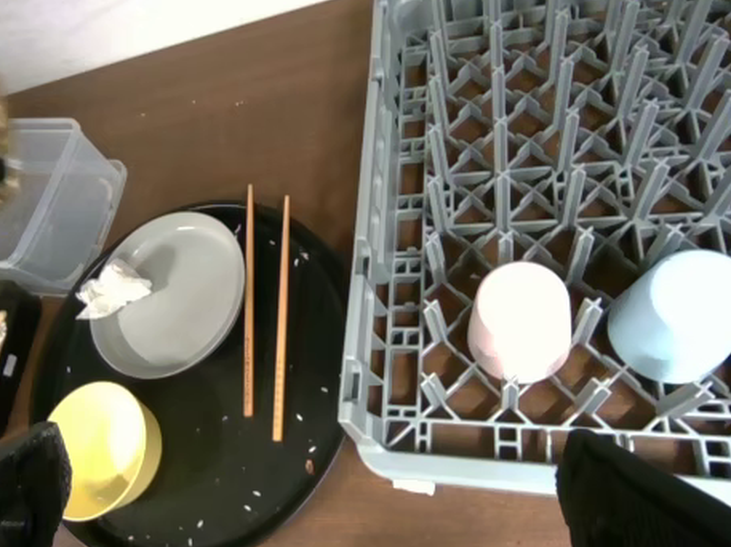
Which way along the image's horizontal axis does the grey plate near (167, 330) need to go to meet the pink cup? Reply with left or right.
Right
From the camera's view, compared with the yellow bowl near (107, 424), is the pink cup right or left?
Right
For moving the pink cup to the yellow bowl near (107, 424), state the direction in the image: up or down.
Down
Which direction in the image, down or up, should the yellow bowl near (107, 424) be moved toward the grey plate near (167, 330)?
Up
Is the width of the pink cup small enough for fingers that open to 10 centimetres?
Yes
